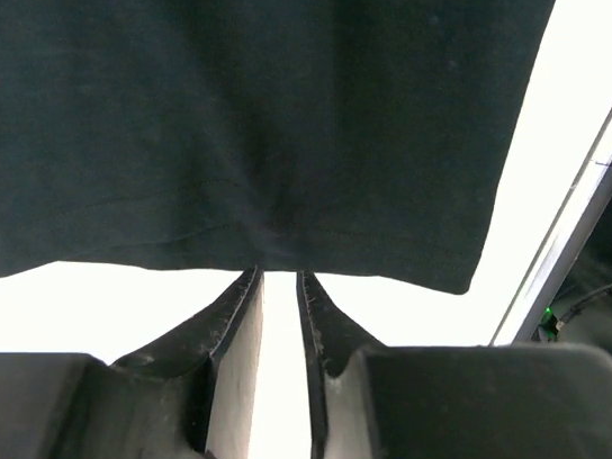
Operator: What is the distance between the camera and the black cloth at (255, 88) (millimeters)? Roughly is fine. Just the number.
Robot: 171
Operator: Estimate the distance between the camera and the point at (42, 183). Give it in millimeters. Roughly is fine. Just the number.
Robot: 195
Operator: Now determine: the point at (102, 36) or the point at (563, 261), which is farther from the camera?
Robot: point at (563, 261)
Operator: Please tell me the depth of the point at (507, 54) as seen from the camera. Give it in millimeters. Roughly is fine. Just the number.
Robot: 160
